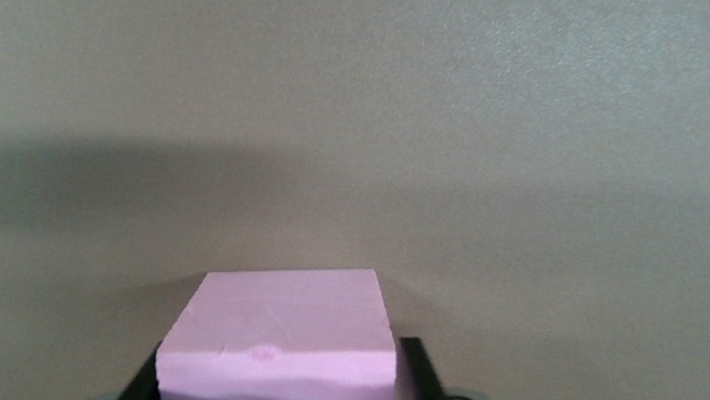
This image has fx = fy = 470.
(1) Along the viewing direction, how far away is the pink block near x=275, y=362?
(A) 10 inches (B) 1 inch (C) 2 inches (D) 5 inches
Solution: D
